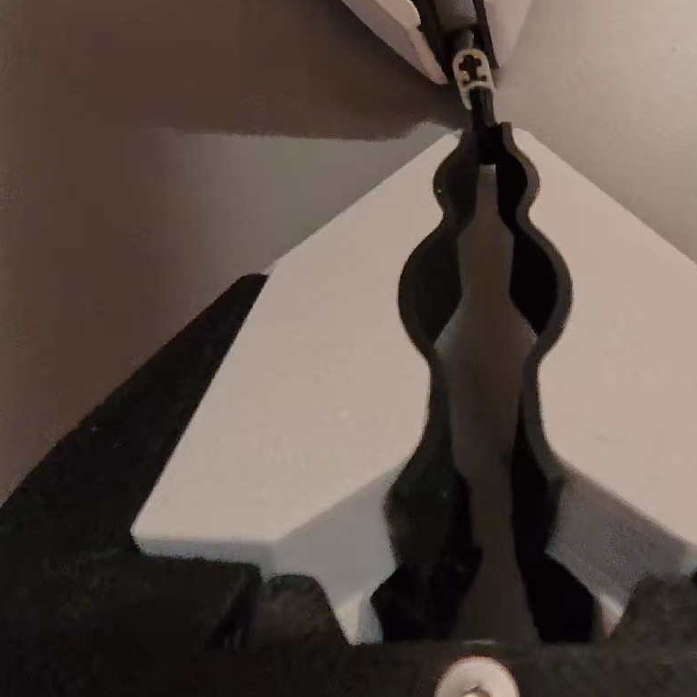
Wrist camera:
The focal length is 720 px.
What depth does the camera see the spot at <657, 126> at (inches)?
5.8 inches
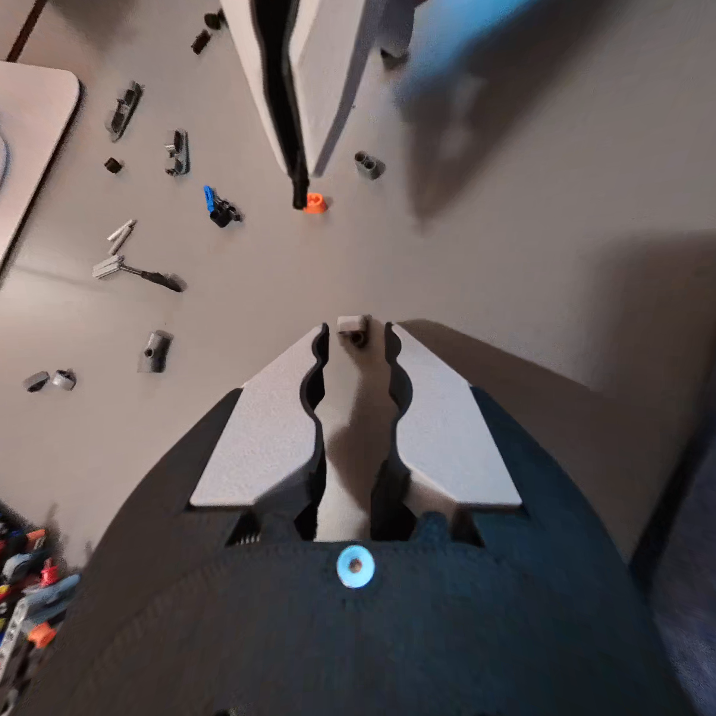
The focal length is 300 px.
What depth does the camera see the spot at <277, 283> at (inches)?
7.0 inches
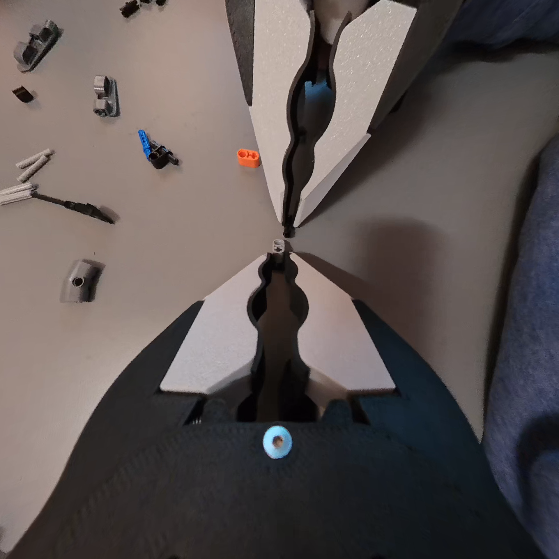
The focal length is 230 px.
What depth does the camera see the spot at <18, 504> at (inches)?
4.9 inches
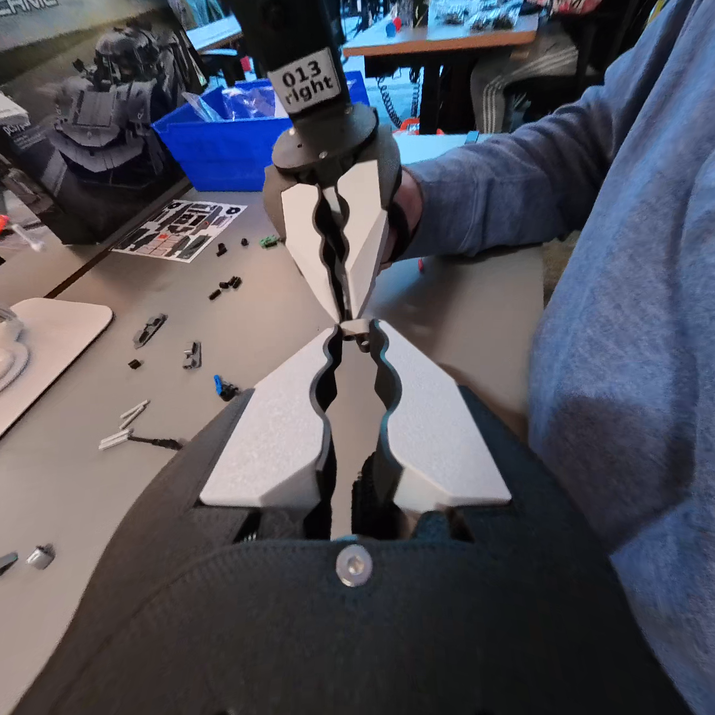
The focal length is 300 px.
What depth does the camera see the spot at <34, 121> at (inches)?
14.8 inches
